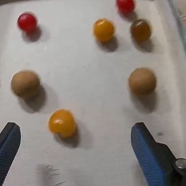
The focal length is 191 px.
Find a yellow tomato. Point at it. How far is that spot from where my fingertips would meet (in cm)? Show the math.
Where the fingertips would meet: at (75, 125), depth: about 13.1 cm
Yellow tomato: at (62, 123), depth: about 14.1 cm
Forward = object depth - fingertip depth = 14.1 - 13.1 = 1.0 cm
Right of the fingertips: about -1.0 cm
Down from the fingertips: about 0.1 cm
Distance = sqrt(forward^2 + right^2 + down^2) = sqrt(1.0^2 + (-1.0)^2 + 0.1^2) = 1.4 cm
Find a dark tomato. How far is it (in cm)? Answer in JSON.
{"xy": [140, 30], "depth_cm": 17.2}
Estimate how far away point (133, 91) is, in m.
0.153
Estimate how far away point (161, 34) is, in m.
0.191
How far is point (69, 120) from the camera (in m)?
0.144
